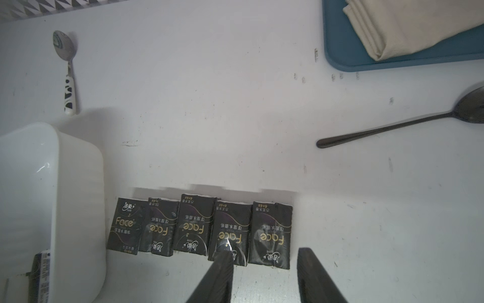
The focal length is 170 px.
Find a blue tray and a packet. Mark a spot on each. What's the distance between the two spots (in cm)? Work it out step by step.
Blue tray: at (346, 55), depth: about 21.7 cm
Packet: at (271, 215), depth: about 18.3 cm
Offset in the image plane: about 20.7 cm
Depth offset = 21.7 - 18.3 = 3.4 cm
Total distance = sqrt(offset in the image plane^2 + depth offset^2) = sqrt(20.7^2 + 3.4^2) = 21.0 cm
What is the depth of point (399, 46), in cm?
19.4
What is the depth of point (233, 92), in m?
0.25
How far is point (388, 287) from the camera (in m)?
0.17
